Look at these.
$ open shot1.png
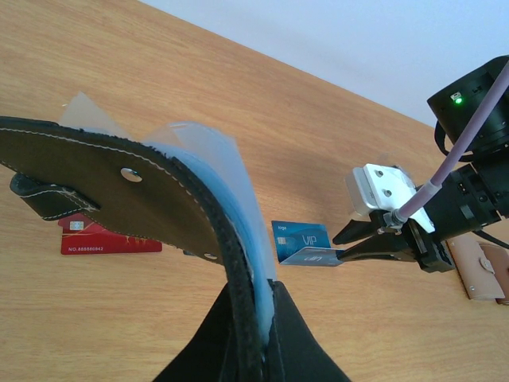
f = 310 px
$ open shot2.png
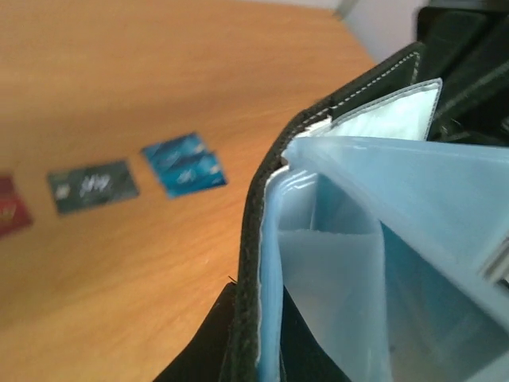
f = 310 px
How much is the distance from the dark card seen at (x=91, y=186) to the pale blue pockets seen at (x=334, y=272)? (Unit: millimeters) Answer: Straight line: 314 mm.
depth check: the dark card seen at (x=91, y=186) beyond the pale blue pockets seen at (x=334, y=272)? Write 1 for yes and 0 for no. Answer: 1
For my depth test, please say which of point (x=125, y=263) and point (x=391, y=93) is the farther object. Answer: Point (x=125, y=263).
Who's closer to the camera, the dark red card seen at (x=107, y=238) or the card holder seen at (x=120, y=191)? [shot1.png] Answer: The nearer one is the card holder.
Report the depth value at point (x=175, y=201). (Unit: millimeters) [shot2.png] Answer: About 374 mm.
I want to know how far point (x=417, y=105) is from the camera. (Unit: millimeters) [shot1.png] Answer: Depth: 700 mm.
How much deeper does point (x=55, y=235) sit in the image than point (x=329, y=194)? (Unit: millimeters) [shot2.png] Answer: 203 mm.
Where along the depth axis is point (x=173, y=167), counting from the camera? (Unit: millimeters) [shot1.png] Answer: Looks like 89 mm.
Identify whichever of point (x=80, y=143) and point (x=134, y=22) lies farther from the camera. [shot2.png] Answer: It would be point (x=134, y=22).
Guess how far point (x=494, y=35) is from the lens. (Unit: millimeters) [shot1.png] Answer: I'd estimate 563 mm.
